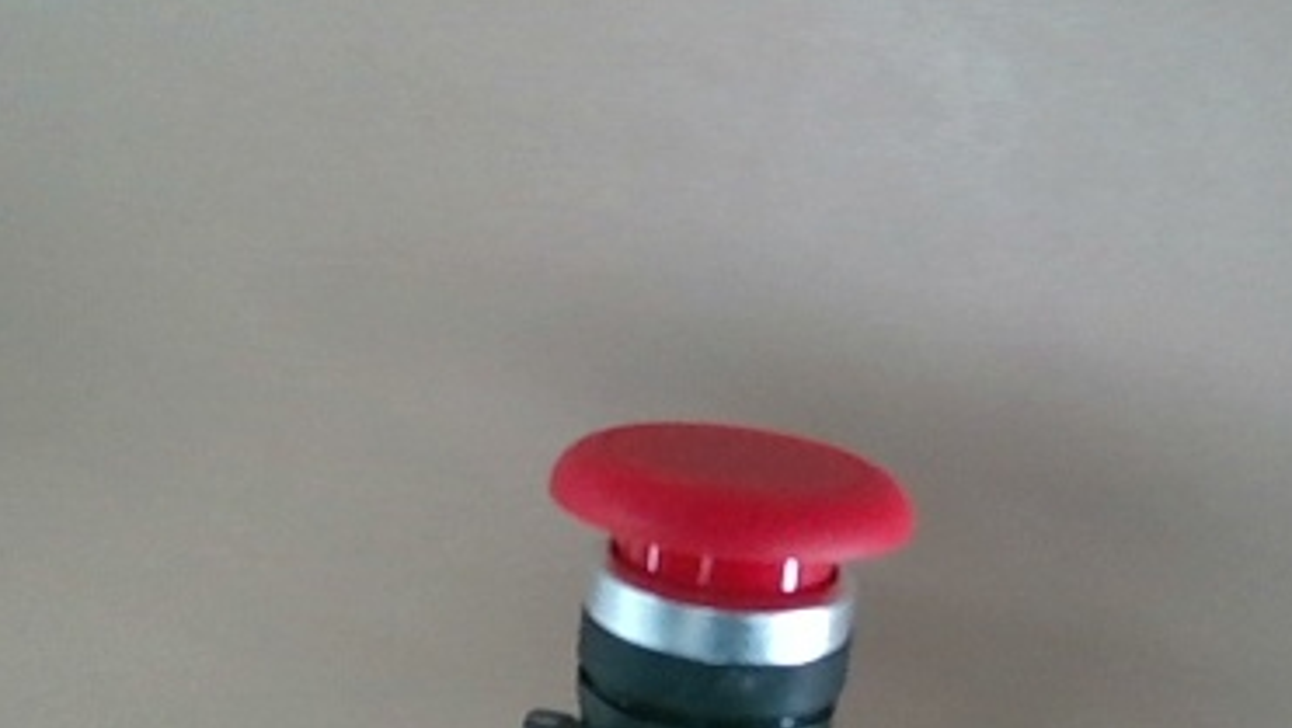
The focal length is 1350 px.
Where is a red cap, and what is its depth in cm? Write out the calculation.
Location: (722, 517)
Edges: (553, 494), (905, 538)
Size in the image = sqrt((905 - 553)^2 + (538 - 494)^2) = 355 px
Physical size: about 4.0 cm
Distance from the camera = focal length * physical size / size in the image = 1350 * 4.0 / 355 = 15.2 cm
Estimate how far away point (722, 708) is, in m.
0.14
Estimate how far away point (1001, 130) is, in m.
0.37
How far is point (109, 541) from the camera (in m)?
0.42
